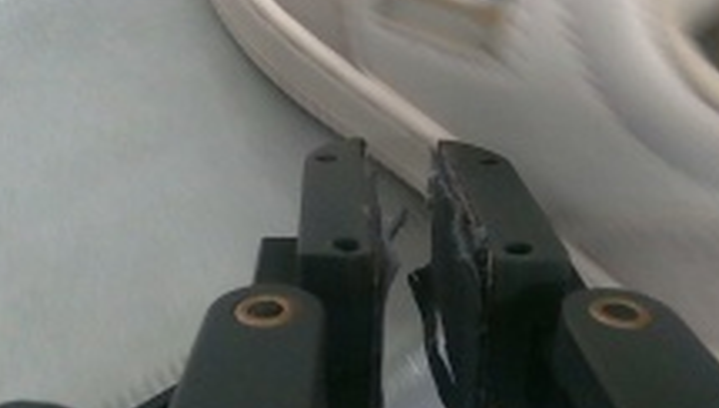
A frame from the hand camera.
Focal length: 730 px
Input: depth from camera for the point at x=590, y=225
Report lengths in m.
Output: roughly 0.103 metres
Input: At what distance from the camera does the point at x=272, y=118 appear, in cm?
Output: roughly 14.0 centimetres
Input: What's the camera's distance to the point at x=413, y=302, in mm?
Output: roughly 116 millimetres
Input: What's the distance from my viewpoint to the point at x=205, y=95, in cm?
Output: roughly 14.1 centimetres
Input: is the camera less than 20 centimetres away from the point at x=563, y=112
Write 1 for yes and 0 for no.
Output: 1
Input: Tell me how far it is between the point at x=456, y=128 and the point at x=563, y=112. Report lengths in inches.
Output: roughly 0.7 inches
